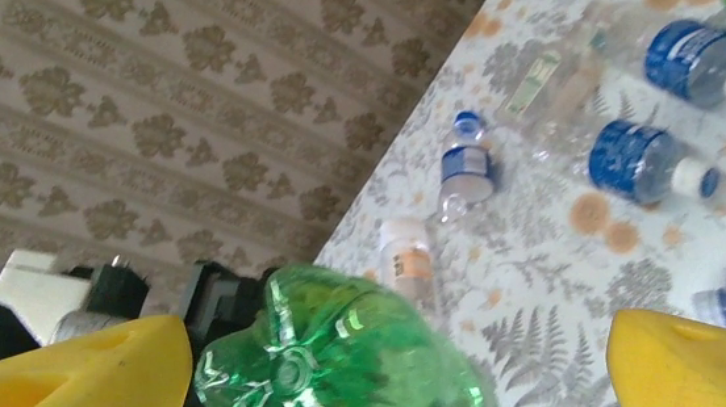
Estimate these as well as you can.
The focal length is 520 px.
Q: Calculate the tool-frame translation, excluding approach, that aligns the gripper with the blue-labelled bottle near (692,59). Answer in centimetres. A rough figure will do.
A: 24 right, then 4 down
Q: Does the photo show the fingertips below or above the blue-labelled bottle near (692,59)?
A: below
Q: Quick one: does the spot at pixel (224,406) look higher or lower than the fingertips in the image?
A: lower
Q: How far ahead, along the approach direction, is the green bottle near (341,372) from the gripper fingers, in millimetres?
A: 16
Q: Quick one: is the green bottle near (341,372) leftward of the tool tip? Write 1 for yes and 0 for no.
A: 1
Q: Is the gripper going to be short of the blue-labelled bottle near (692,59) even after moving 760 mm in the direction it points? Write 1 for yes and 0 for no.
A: 0
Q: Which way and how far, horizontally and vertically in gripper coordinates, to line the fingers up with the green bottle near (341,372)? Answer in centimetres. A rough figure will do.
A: 1 left, then 3 down
